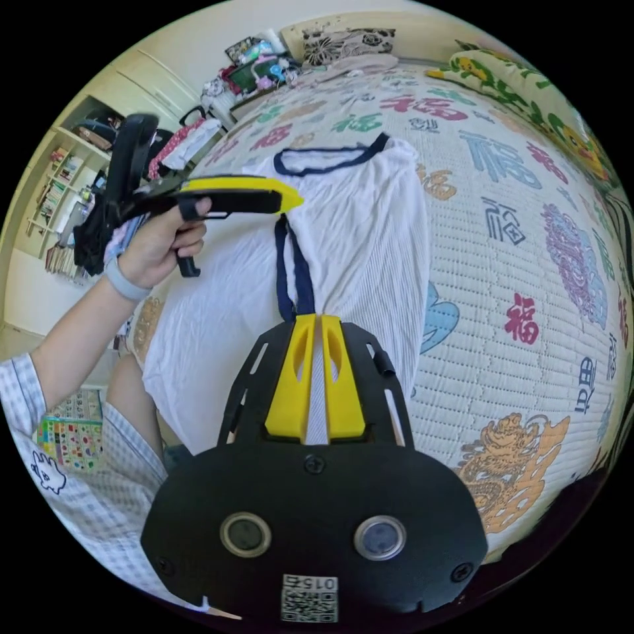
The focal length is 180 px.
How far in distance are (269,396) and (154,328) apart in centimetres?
40.5

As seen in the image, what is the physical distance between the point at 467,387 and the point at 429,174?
0.232 m

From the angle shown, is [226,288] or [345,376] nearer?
[345,376]

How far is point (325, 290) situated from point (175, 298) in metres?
0.295

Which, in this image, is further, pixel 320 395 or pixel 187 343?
pixel 187 343

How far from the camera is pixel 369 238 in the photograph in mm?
168

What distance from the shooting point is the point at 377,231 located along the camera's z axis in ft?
0.545

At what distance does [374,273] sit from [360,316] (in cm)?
4.2

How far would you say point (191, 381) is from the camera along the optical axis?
0.742ft

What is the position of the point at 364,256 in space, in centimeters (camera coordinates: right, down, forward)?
(4.4, -6.3, 16.6)

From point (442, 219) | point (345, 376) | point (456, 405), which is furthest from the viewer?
point (442, 219)

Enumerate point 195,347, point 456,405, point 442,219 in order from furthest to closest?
point 195,347, point 442,219, point 456,405

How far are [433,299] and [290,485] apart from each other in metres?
0.158

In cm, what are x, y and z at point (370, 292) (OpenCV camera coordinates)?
(4.6, -2.7, 15.9)

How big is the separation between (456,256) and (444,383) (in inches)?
4.40

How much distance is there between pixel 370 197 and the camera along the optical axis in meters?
0.176

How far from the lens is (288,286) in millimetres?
186

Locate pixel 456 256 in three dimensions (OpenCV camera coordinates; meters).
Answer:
(0.126, -0.060, 0.135)

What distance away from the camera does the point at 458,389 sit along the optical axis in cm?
11.8

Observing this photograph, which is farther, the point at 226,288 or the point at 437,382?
the point at 226,288

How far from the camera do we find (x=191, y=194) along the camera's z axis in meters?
0.121

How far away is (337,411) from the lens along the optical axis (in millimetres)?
64

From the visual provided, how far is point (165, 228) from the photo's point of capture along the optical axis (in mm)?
126
